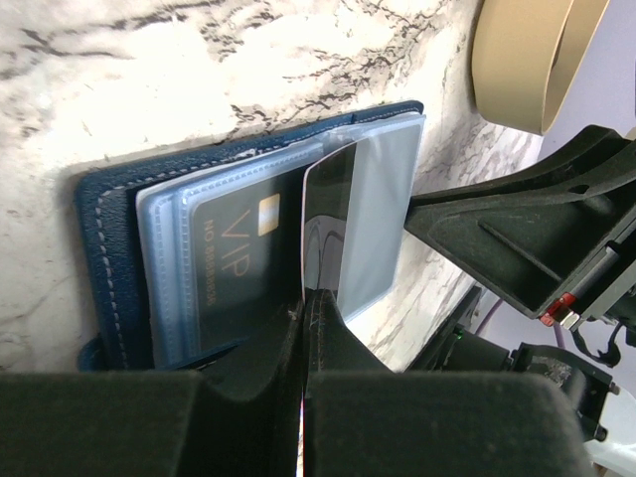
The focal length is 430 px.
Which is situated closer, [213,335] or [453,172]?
[213,335]

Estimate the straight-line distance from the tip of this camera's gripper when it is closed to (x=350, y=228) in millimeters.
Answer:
35

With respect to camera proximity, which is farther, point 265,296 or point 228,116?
point 265,296

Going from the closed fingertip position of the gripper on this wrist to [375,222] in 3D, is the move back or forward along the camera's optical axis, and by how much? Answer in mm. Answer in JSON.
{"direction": "forward", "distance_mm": 36}

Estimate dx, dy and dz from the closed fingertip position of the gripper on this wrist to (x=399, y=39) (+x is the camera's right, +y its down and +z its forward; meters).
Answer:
(0.036, -0.099, 0.019)

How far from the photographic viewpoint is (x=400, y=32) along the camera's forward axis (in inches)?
6.59

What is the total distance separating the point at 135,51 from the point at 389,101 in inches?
4.56

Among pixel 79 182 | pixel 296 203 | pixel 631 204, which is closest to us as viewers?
pixel 79 182

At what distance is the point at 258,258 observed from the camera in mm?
128

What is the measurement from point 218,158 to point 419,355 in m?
0.348

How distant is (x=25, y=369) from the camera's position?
0.091m

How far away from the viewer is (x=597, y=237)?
0.197 meters

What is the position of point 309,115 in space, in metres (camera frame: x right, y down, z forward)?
(-0.003, -0.039, 0.139)

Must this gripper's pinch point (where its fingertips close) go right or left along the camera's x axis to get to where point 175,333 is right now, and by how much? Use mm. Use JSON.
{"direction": "left", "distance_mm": 33}

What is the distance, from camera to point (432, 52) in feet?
0.641

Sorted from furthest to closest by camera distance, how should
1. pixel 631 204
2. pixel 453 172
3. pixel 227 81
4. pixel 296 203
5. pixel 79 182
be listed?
pixel 453 172, pixel 631 204, pixel 296 203, pixel 227 81, pixel 79 182

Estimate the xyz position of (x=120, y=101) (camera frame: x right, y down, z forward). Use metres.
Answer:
(-0.040, -0.027, 0.087)

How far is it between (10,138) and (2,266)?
2.4 cm

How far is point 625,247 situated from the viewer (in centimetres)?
20.2

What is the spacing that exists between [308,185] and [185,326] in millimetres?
54

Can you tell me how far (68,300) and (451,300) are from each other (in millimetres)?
388

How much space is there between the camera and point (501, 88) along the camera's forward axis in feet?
0.762

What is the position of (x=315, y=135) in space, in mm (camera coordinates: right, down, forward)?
(-1, -33, 138)

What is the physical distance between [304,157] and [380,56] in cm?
5.9

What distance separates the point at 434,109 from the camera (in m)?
0.223

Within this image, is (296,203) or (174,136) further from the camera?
(296,203)

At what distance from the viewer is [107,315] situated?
97mm
